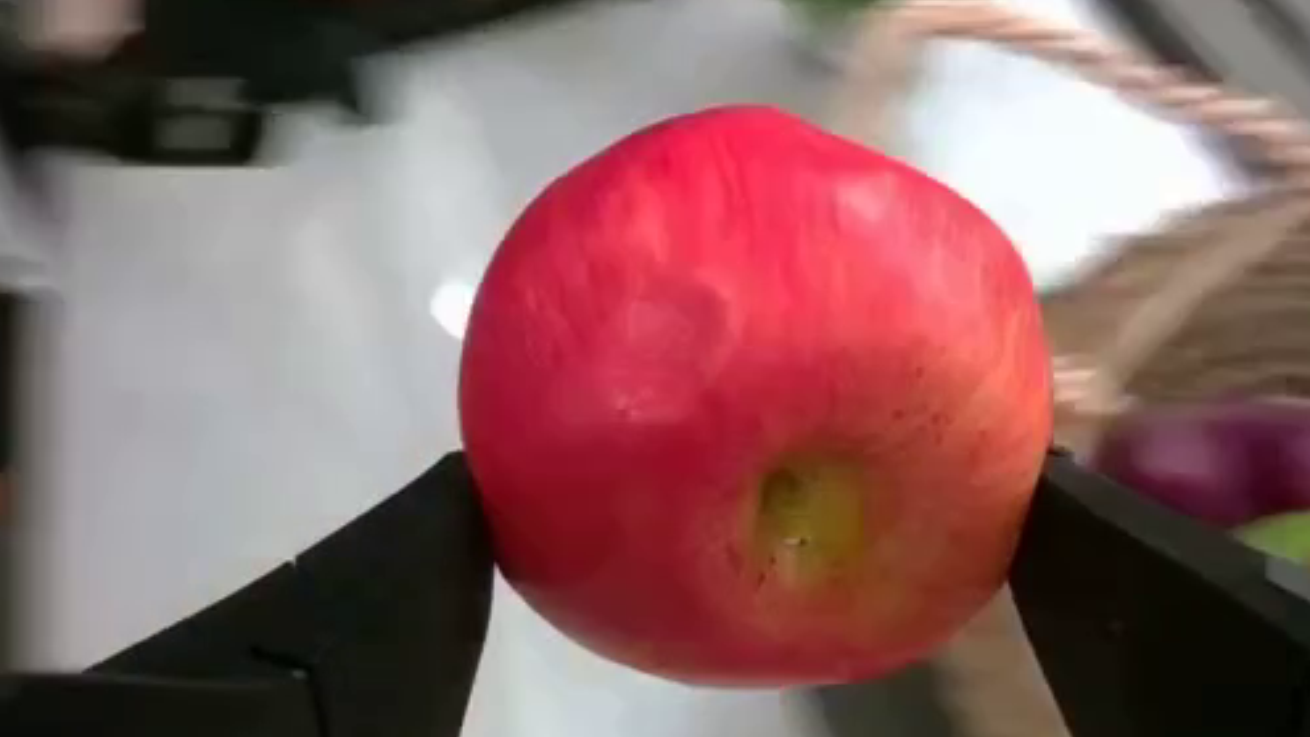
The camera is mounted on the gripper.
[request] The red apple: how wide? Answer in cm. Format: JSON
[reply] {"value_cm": 6.1}
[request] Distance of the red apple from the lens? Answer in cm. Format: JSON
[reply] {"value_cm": 7.9}
